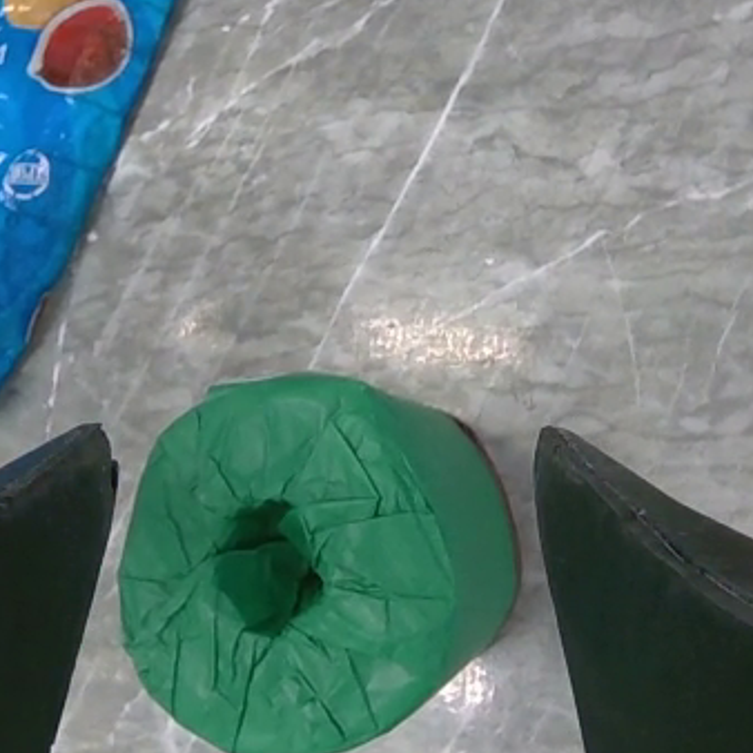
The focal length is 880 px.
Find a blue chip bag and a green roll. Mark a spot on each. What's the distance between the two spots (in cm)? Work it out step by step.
Blue chip bag: at (30, 12), depth: about 44.8 cm
Green roll: at (321, 555), depth: about 24.5 cm
Offset in the image plane: about 27.8 cm
Depth offset = 44.8 - 24.5 = 20.3 cm
Distance = sqrt(offset in the image plane^2 + depth offset^2) = sqrt(27.8^2 + 20.3^2) = 34.4 cm
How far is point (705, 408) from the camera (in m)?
0.320
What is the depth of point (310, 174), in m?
0.395
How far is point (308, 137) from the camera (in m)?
0.399
